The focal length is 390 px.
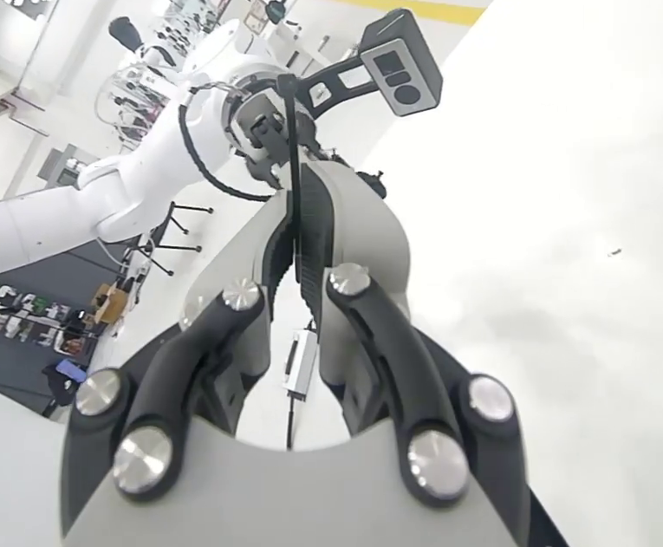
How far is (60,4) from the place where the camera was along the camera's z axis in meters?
5.44

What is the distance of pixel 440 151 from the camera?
630 millimetres

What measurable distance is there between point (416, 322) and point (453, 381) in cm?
48.4

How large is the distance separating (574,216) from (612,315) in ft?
0.36

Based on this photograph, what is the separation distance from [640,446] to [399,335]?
0.38 m

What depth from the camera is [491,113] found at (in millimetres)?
577

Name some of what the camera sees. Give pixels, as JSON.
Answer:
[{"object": "thin black plastic zip tie", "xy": [295, 153]}]

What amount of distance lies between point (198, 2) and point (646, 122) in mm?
7486

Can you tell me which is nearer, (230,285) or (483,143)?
(230,285)

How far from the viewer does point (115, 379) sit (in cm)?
7.7

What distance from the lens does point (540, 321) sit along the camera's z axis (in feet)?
1.46

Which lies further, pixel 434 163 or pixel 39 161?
pixel 39 161

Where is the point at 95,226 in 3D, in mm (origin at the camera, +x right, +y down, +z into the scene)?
(-316, -63, 485)

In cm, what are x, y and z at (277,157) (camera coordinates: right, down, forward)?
(-3.2, -6.9, 21.6)

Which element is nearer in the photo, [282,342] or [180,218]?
[282,342]

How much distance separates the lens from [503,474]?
0.07 meters

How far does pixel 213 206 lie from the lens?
3.61 metres

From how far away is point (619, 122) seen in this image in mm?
440
